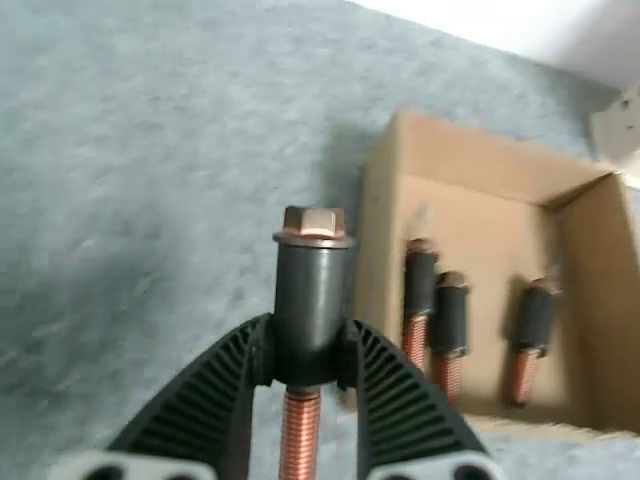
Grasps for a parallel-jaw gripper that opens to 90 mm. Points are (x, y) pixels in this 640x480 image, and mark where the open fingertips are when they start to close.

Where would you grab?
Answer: [[496, 327], [554, 356]]

